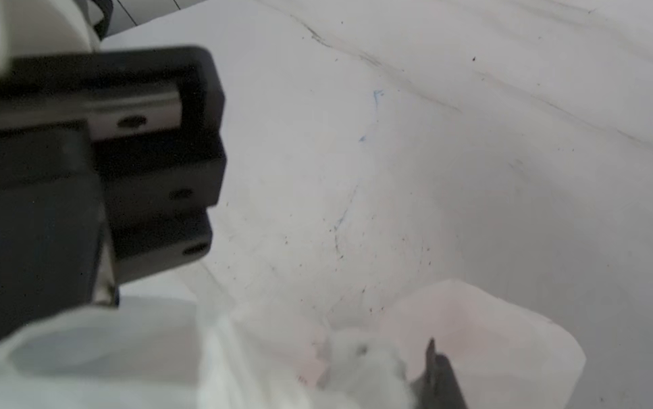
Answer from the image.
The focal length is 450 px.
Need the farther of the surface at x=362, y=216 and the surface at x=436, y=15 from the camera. The surface at x=436, y=15.
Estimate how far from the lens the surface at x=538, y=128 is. 37.4 cm.
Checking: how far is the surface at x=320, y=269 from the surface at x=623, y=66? 33.0 cm.
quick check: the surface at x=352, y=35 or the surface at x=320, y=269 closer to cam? The surface at x=320, y=269.
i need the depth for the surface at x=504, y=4 45.2 cm.
